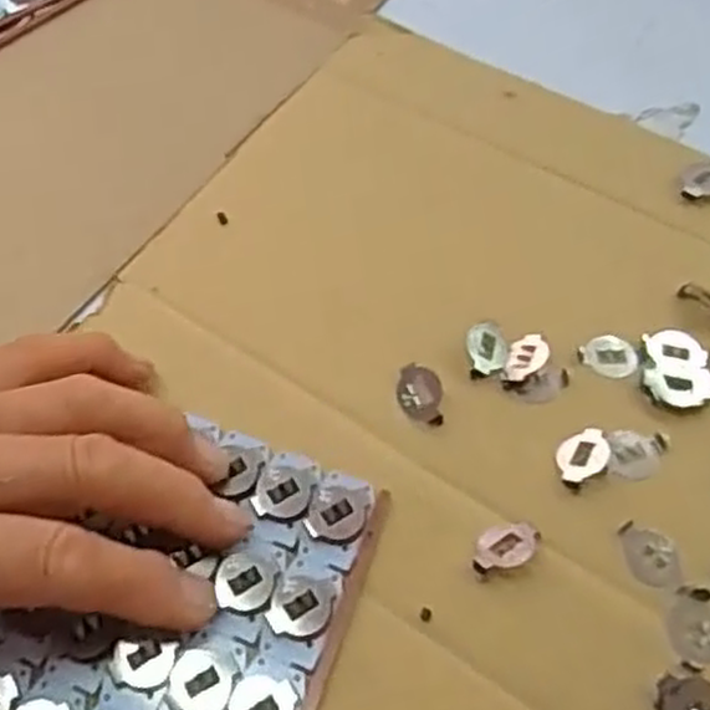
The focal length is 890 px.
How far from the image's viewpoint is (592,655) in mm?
281

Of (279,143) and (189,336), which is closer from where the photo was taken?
(189,336)

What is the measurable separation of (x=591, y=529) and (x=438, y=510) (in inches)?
1.84

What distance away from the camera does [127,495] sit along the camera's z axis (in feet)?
0.828

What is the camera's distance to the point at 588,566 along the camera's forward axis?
0.295m

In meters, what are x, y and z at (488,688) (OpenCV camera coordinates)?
(0.036, 0.092, 0.275)

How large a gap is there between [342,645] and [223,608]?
3.6 centimetres

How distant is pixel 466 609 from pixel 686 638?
0.203ft

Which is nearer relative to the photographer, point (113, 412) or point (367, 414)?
point (113, 412)

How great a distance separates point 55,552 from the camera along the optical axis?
9.20 inches

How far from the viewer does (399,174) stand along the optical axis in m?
0.381

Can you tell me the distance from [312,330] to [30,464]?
0.402 ft

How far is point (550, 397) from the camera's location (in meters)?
0.323

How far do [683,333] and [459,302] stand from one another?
78 millimetres

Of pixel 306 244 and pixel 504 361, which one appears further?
pixel 306 244

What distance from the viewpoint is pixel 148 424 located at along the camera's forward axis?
27.0 centimetres

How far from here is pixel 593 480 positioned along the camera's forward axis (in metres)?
0.306

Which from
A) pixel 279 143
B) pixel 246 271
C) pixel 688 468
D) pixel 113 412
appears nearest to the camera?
pixel 113 412

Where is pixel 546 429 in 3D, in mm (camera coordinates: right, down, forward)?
(62, 23, 316)

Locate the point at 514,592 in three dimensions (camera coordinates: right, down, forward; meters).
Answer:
(0.046, 0.069, 0.289)

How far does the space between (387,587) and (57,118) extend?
0.239 metres

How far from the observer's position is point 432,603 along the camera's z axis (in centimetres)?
28.4

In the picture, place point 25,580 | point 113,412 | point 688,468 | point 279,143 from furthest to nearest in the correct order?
point 279,143
point 688,468
point 113,412
point 25,580
